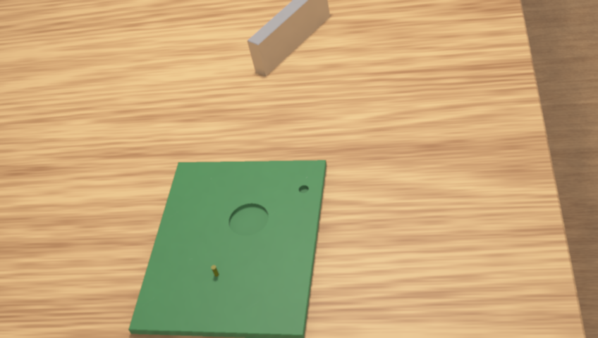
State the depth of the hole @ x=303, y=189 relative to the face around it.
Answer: 0.5 centimetres.
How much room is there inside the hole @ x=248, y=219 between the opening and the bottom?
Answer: 0.5 centimetres.
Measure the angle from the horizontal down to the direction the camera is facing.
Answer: 48°.
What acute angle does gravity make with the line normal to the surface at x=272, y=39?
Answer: 90°.
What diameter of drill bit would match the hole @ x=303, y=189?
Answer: 1.1 centimetres.
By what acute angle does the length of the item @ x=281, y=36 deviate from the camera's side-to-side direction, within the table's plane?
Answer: 51°.
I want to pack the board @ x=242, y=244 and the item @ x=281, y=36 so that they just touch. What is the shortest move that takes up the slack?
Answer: 15.1 centimetres.
